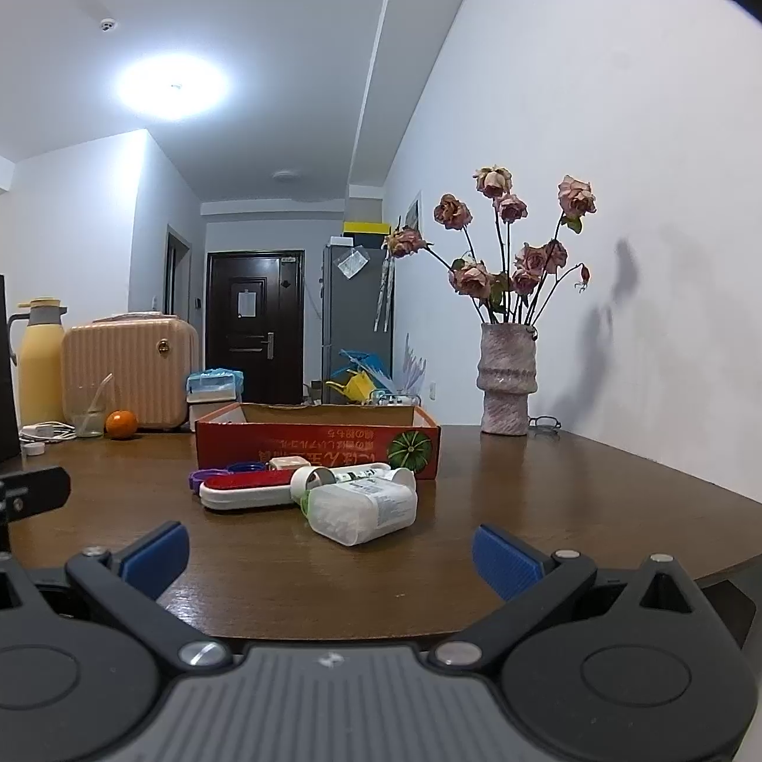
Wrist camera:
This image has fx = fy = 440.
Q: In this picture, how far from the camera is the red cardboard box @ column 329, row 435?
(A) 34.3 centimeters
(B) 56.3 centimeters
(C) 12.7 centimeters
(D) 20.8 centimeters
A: B
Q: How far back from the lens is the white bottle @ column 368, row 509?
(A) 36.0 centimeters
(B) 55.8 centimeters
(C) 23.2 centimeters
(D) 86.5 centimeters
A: A
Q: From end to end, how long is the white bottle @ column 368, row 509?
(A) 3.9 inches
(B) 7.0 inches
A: A
